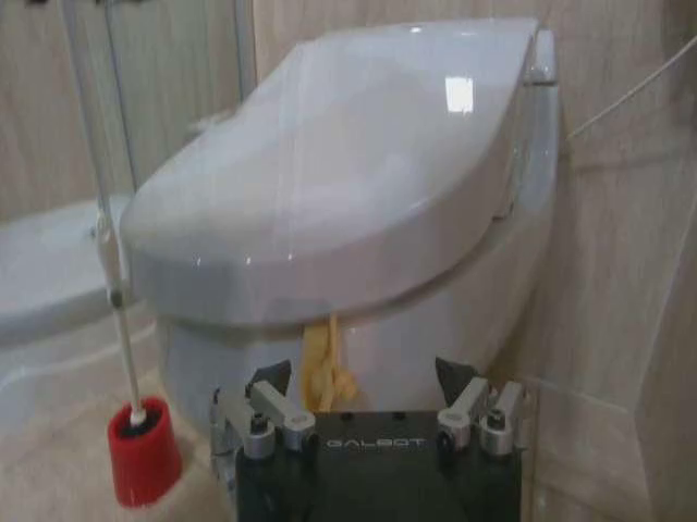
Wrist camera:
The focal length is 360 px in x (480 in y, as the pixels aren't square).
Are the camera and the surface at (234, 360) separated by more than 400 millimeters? Nope
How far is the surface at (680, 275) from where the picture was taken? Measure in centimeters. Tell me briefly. The depth of the surface at (680, 275) is 56.9 centimeters.
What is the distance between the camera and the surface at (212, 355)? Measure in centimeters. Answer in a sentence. The estimated depth of the surface at (212, 355) from the camera is 27.3 centimeters.
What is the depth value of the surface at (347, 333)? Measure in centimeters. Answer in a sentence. The surface at (347, 333) lies at roughly 26.5 centimeters from the camera.
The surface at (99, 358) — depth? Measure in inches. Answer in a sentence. Along the camera's viewing axis, the surface at (99, 358) is 28.7 inches out.
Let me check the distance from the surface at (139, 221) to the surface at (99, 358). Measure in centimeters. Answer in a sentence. Going straight from the surface at (139, 221) to the surface at (99, 358) covers 58.4 centimeters.
